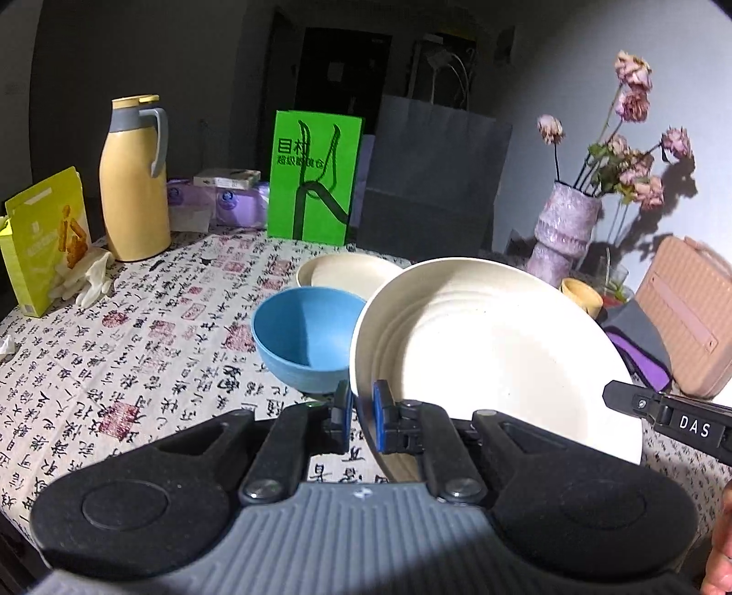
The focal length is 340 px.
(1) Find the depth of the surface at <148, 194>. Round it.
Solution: The estimated depth of the surface at <148, 194> from the camera is 52 centimetres.
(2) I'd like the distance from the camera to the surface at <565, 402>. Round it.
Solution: The surface at <565, 402> is at a depth of 20 centimetres.
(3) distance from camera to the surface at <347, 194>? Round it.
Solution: From the viewpoint of this photo, the surface at <347, 194> is 68 centimetres away.
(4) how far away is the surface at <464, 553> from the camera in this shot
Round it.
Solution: The depth at the surface at <464, 553> is 4 centimetres.
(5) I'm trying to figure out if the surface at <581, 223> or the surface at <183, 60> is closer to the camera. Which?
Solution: Looking at the surface at <581, 223> and the surface at <183, 60>, the camera sits closer to the surface at <581, 223>.
